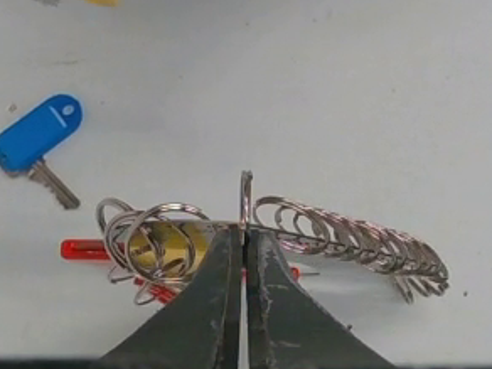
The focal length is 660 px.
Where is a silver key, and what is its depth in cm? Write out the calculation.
Location: (41, 174)
Endpoints: (34, 166), (74, 210)
Size in pixels = √((74 - 34)² + (210 - 166)²) = 59 px
True size ≈ 3.0 cm
Distance = focal length × true size / size in pixels = 660 × 3.0 / 59 = 33.6 cm
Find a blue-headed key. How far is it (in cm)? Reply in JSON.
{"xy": [19, 149], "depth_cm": 31.9}
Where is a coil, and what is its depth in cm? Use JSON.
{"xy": [157, 245], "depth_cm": 16.7}
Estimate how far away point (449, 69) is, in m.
0.315
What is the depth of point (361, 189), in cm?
30.4
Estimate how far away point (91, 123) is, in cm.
32.5
